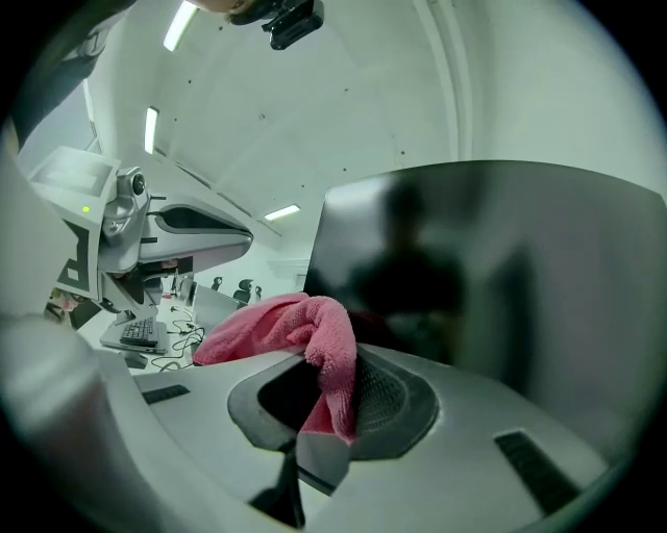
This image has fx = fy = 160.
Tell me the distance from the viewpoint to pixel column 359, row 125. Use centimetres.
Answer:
170.8
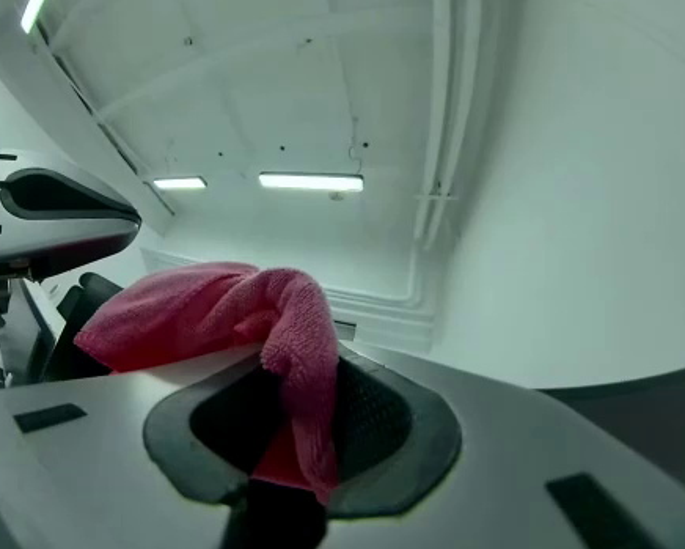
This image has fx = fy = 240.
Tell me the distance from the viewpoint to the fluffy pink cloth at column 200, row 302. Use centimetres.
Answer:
10.4
